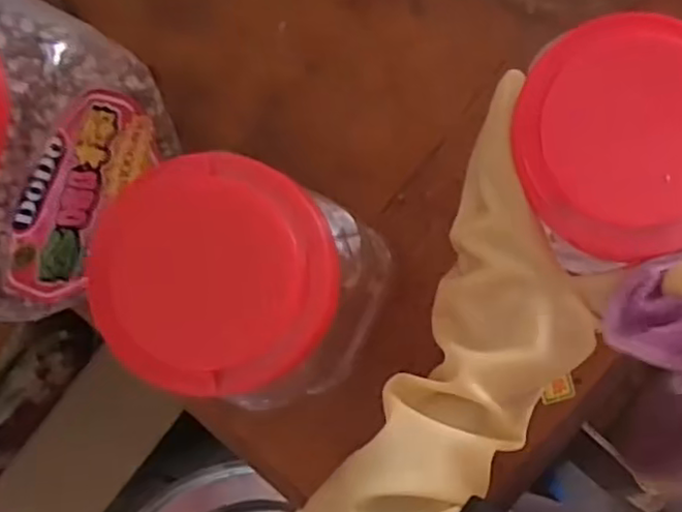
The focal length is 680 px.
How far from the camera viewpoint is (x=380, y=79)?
0.49 m

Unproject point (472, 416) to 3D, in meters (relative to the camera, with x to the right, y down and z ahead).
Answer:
(0.065, 0.077, 0.317)

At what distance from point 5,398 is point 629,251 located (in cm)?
56.1

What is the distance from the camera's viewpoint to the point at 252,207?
0.34 meters

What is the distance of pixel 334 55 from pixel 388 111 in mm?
54

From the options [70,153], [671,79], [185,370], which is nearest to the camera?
[671,79]

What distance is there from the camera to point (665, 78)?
0.964ft

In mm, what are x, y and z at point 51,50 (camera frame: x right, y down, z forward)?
(-140, -103, 398)

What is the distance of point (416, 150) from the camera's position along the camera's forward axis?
488mm

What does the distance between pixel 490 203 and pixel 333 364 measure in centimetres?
17.5

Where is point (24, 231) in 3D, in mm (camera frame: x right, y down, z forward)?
(-154, -11, 393)

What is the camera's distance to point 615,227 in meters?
0.30

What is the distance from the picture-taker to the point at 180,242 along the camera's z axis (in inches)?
13.34

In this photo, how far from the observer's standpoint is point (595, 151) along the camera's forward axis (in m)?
0.30

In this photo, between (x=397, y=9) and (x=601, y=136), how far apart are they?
23.9cm

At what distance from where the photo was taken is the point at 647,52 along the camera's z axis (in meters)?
0.30

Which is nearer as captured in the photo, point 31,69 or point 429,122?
point 31,69

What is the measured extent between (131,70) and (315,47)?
0.420ft

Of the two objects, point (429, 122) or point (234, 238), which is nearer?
point (234, 238)

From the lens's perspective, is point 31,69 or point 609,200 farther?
point 31,69

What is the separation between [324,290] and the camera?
13.31 inches

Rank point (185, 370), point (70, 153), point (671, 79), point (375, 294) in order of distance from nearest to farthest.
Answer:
point (671, 79) → point (185, 370) → point (70, 153) → point (375, 294)

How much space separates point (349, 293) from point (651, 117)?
22.1 centimetres
